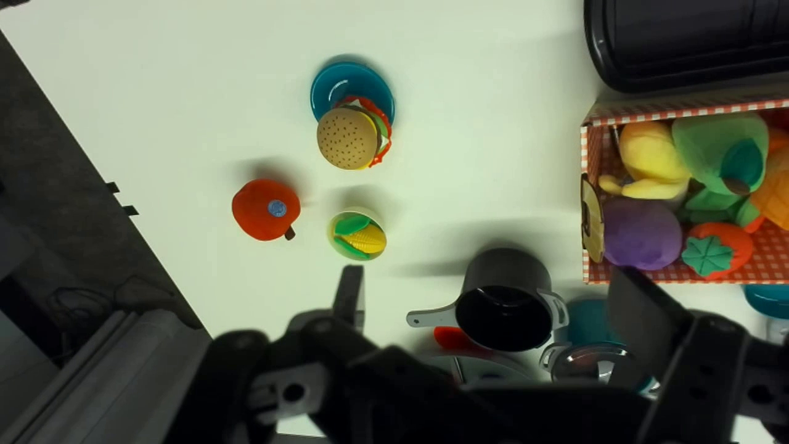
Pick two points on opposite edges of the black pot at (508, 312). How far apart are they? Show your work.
True size ≈ 11.9 cm
Edges: (464, 280), (522, 350)
Size in pixels = √((522 − 464)² + (350 − 280)²) = 91 px
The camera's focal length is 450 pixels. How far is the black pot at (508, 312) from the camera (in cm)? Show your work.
Depth = focal length × true size / size in pixels = 450 × 11.9 / 91 = 58.8 cm
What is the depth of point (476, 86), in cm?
47.1
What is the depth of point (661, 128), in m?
0.393
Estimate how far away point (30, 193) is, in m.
2.059
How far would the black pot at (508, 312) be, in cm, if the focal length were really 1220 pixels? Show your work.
Depth = focal length × true size / size in pixels = 1220 × 11.9 / 91 = 159.5 cm
